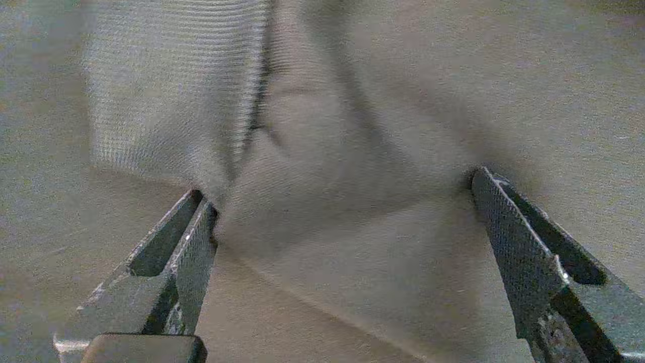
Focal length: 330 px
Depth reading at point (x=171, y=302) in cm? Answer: 7
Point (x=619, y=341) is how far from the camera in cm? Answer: 6
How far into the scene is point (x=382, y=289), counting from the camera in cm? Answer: 12
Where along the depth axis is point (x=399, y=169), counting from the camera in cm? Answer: 11
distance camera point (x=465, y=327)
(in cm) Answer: 12
